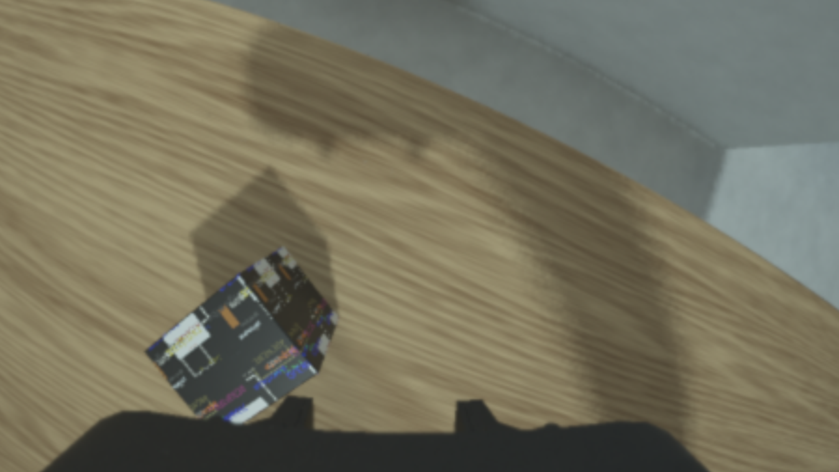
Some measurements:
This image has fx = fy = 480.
Looking down the gripper's axis, the fingertips are behind the box at (248, 342) by 8 centimetres.
Pointing the fingers straight at point (612, 217) calls for a shift of 16 centimetres right and 5 centimetres up.
Looking through the wrist camera, the vertical separation between the gripper's forward line and point (297, 127) is 11 centimetres up.
In the gripper frame, the vertical correction needed to align with point (549, 168) is 8 centimetres up.
Projected onto the approach axis, the distance from the fingertips to point (297, 127) comes to 17 centimetres.
